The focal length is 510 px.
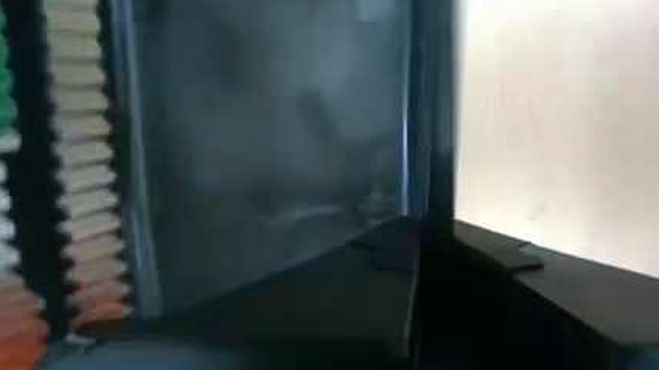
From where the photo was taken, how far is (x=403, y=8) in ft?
0.537

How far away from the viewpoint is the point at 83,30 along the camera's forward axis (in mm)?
180

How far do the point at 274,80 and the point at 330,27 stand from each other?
28 mm

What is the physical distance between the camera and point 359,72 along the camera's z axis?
17.3 cm

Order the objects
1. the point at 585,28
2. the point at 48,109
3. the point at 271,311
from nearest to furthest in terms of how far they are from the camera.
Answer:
1. the point at 271,311
2. the point at 585,28
3. the point at 48,109

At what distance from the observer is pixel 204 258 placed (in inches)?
7.69

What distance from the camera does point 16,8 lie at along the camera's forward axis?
16.1cm

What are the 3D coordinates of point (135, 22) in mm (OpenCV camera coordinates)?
(-70, -60, 187)

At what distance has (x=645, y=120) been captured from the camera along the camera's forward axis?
151 mm

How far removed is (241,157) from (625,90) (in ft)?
0.440

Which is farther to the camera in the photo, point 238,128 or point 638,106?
point 238,128

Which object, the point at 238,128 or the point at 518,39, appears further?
the point at 238,128

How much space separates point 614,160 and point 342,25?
101 mm

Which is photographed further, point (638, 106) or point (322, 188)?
point (322, 188)

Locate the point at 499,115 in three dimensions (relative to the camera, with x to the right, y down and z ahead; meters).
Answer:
(0.057, -0.023, 0.164)

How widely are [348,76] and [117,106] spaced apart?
3.44 inches

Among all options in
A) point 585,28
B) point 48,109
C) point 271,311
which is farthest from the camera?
point 48,109

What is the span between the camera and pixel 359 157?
0.587 ft

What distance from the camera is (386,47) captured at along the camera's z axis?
0.168 metres

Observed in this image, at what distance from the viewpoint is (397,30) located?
166 millimetres

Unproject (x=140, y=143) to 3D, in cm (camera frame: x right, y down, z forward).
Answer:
(-7.1, -1.6, 19.7)

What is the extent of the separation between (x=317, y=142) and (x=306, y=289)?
0.430ft
